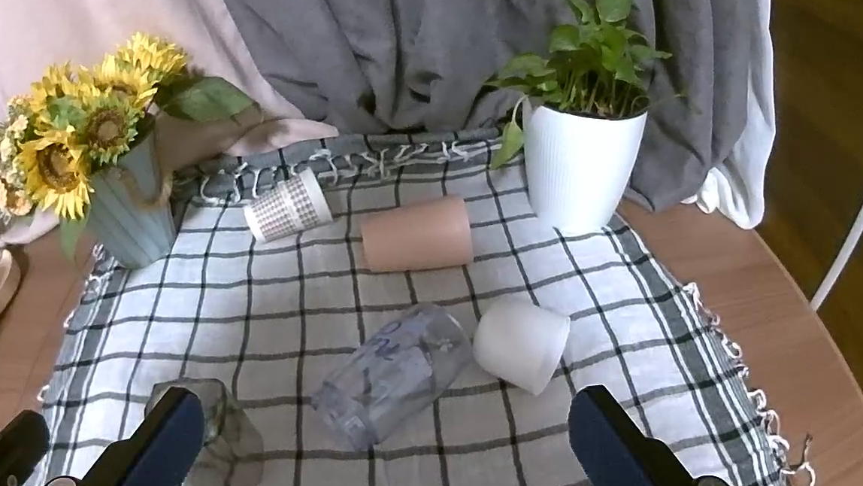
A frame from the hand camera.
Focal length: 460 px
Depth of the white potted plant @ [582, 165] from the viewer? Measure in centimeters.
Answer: 43.5 cm
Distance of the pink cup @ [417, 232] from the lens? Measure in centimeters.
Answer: 45.1 cm
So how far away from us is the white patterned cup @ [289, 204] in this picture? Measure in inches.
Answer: 20.4 in
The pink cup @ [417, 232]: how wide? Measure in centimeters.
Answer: 6.6 cm
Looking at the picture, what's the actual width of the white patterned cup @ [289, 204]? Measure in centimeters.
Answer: 6.0 cm
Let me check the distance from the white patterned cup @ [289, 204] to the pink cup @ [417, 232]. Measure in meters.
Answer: 0.159 m
